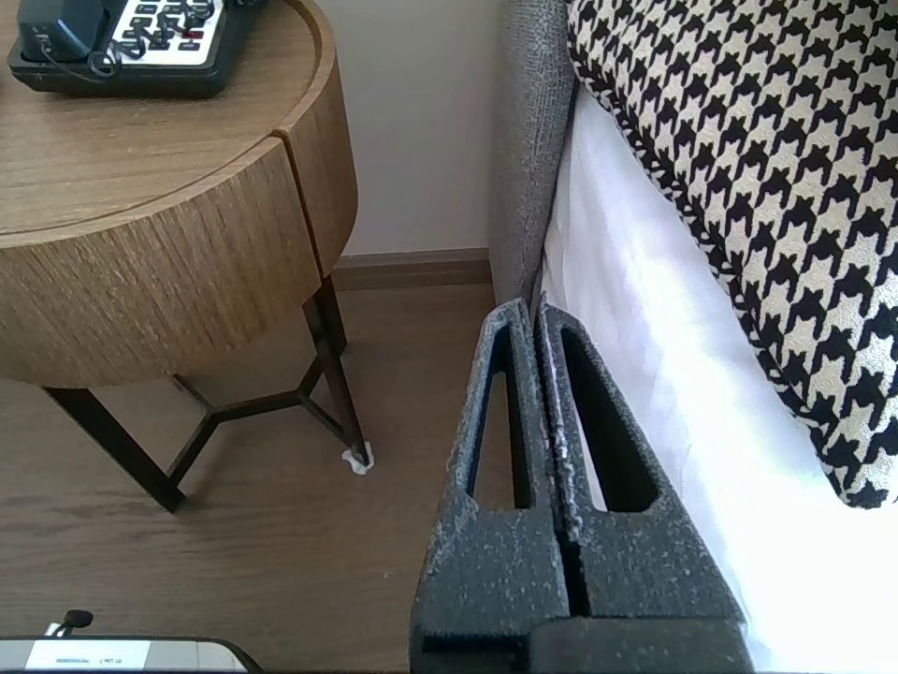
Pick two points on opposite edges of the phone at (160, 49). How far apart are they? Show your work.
Real span ≈ 16.2 cm
Endpoints: (12, 49), (242, 49)
Span in pixels = 242 − 12 = 230 px
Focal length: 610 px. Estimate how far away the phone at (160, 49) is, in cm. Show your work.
Depth = focal length × real span / span in pixels = 610 × 16.2 / 230 = 43.0 cm
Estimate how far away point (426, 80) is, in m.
0.792
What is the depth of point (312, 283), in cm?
50.9
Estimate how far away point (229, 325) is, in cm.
46.2
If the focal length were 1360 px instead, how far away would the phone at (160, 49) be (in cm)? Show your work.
Depth = focal length × real span / span in pixels = 1360 × 16.2 / 230 = 95.8 cm
